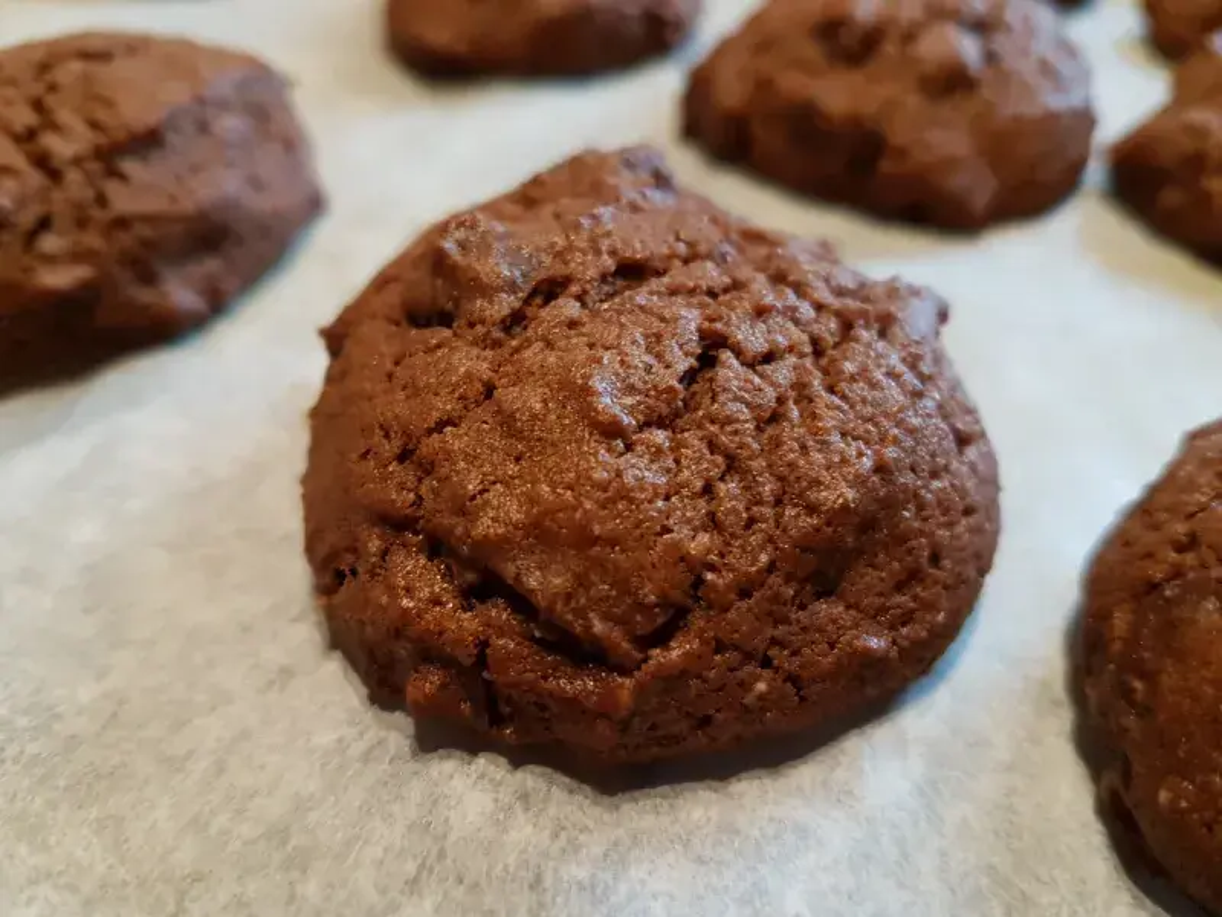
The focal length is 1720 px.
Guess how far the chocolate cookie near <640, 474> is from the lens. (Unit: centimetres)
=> 15.1 cm.
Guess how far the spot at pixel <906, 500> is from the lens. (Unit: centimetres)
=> 15.8 cm.
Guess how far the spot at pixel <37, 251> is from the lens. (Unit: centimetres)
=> 18.2 cm.
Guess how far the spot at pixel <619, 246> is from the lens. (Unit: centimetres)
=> 16.4 cm.
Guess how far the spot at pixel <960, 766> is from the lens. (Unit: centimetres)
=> 16.1 cm.
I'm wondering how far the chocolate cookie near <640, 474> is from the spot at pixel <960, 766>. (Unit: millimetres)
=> 42 mm.
